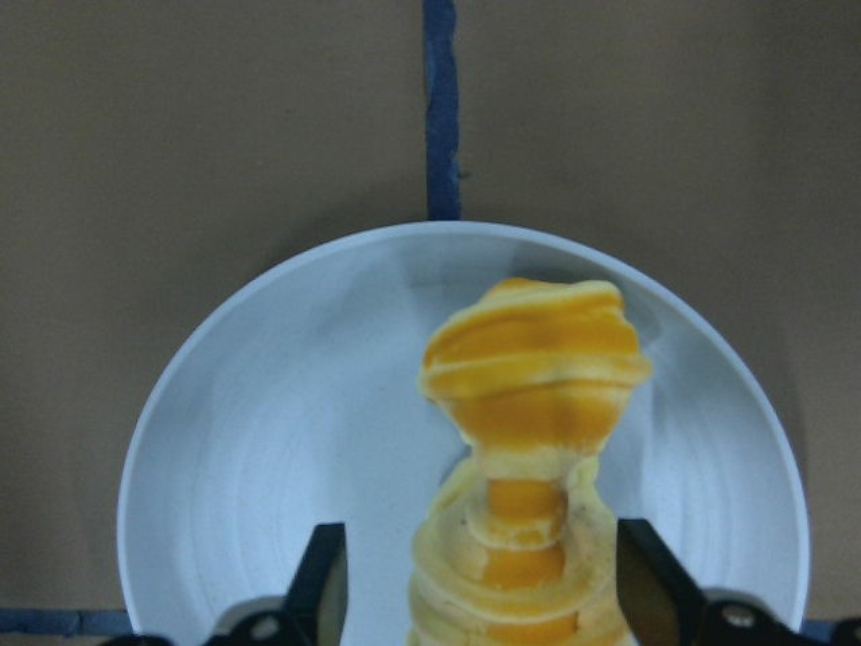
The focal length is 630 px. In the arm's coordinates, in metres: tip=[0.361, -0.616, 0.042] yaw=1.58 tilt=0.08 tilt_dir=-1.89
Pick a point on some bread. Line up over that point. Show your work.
Bread: pixel (532, 405)
Spot straight below the gripper: (479, 548)
Error right in the picture ~ 0.013 m
Error up in the picture ~ 0.038 m
Picture right, in the arm's axes = (cos(yaw), sin(yaw)) = (cos(1.58), sin(1.58)) = (-0.009, 1.000)
Picture up, in the arm's axes = (-sin(yaw), cos(yaw)) = (-1.000, -0.009)
Move = error right * picture right + error up * picture up = 0.013 * (-0.009, 1.000) + 0.038 * (-1.000, -0.009) = (-0.038, 0.013) m
Goal = tip + move = (0.361, -0.616) + (-0.038, 0.013) = (0.323, -0.603) m
Distance to move = sqrt((-0.038)**2 + 0.013**2) = 0.040 m
Lined up to begin with (within 0.02 m)? 0.040 >= 0.02, so no
